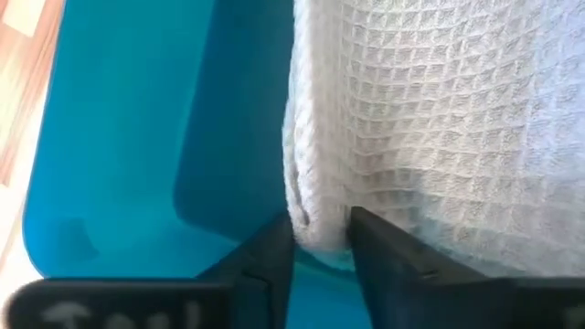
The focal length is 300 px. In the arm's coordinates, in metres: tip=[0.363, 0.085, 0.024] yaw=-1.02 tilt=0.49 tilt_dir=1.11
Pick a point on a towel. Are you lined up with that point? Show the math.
Towel: at (319, 224)
Spot straight below the gripper: (324, 216)
Gap right in the picture ≈ 0.001 m
Gap up in the picture ≈ -0.001 m
Picture right, in the arm's axes = (cos(yaw), sin(yaw)) = (cos(-1.02), sin(-1.02)) = (0.523, -0.852)
Picture up, in the arm's axes = (-sin(yaw), cos(yaw)) = (0.852, 0.523)
Move = gap right × picture right + gap up × picture up = 0.001 × (0.523, -0.852) + (-0.001) × (0.852, 0.523) = (0.000, -0.001) m
Target = tip + move = (0.363, 0.085) + (0.000, -0.001) = (0.363, 0.084) m
Distance to move = √(0.000² + (-0.001)²) = 0.001 m
Lined up (within 0.02 m)? 0.001 < 0.02, so yes
